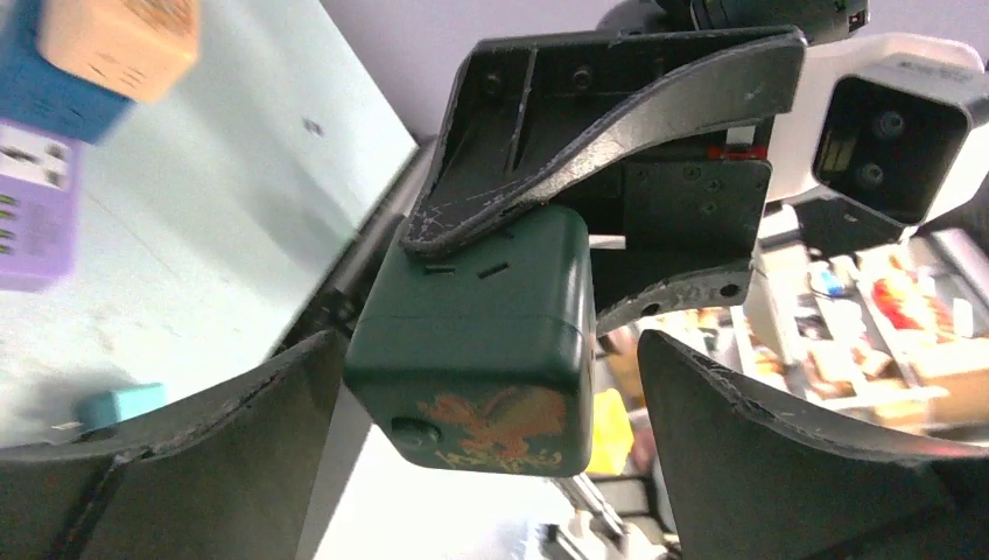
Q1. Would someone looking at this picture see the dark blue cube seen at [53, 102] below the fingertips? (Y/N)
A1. N

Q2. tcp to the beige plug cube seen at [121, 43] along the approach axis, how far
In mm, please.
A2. 191 mm

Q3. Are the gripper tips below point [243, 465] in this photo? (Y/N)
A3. N

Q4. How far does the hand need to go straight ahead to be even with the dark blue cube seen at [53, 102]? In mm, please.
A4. 194 mm

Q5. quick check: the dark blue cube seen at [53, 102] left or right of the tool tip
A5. left

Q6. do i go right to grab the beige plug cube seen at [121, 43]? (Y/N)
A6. N

